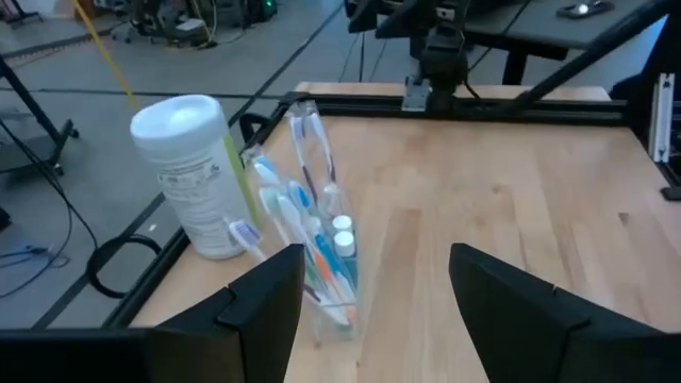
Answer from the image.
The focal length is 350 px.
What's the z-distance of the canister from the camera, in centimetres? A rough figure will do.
Approximately 41 cm.

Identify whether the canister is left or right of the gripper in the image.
Confirmed: left.

